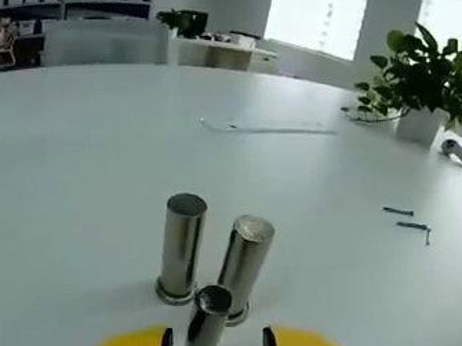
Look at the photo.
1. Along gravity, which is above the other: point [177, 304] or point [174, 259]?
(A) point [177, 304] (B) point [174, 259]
B
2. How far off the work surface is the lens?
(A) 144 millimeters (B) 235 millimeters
A
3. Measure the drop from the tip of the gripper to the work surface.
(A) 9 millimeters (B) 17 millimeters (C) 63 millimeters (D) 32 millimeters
D
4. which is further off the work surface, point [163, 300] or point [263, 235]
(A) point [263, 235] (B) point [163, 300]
A
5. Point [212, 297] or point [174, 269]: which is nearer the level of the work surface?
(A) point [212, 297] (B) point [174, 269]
B
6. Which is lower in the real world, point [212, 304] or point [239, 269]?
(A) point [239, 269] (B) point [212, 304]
A
